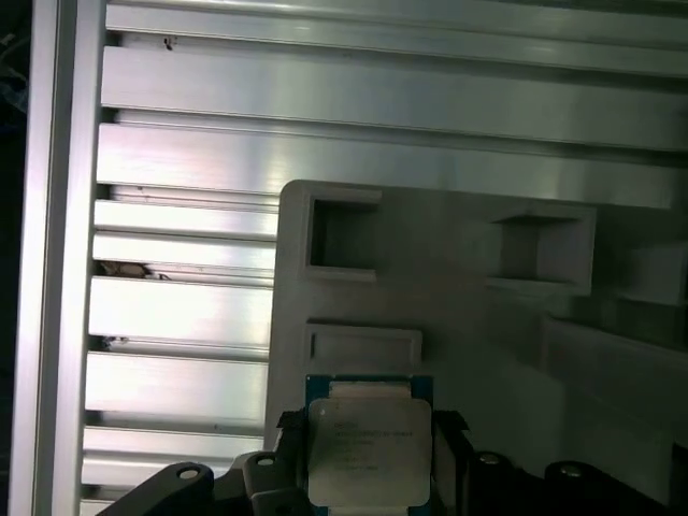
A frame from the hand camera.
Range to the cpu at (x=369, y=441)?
142mm
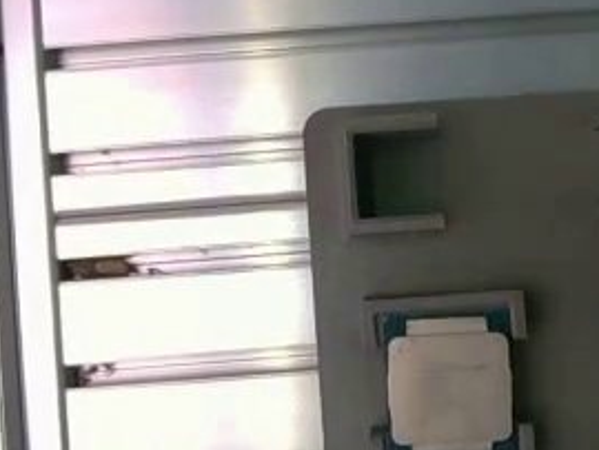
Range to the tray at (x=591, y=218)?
313mm
